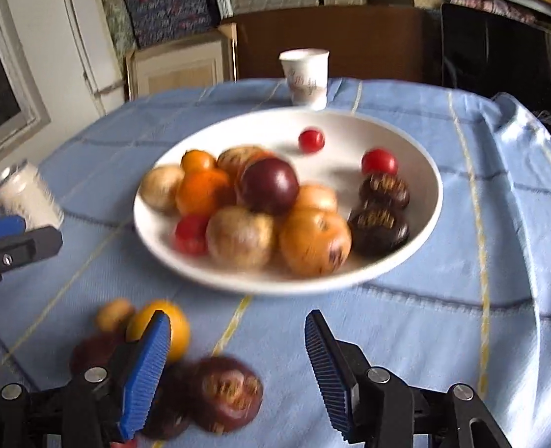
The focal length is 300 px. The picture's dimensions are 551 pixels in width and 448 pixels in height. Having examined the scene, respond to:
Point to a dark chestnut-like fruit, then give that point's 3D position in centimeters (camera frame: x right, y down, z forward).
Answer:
(228,392), at (-2.0, 7.6, 12.0)

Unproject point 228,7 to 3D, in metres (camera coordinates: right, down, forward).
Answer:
(-0.179, -0.982, 1.100)

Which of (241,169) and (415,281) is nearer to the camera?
(415,281)

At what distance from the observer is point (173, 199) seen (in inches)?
9.27

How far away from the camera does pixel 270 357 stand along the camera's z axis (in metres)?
0.160

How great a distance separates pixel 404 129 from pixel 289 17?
1002mm

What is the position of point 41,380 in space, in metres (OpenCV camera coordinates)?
(-0.165, 0.112, 0.146)

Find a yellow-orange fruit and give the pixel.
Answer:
(174,323)

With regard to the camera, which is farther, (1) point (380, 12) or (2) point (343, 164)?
(1) point (380, 12)

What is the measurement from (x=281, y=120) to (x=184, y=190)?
16.8cm

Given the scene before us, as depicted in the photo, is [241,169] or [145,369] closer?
[145,369]

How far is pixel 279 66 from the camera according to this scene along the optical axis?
1175 mm

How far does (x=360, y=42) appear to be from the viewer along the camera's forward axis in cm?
100.3

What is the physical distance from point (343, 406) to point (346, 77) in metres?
1.254

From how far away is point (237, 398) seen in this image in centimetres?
12.1

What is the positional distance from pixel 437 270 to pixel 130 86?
1672 millimetres

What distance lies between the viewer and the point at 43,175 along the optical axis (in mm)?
407

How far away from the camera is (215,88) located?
0.578 m

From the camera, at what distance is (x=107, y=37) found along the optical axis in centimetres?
120.4
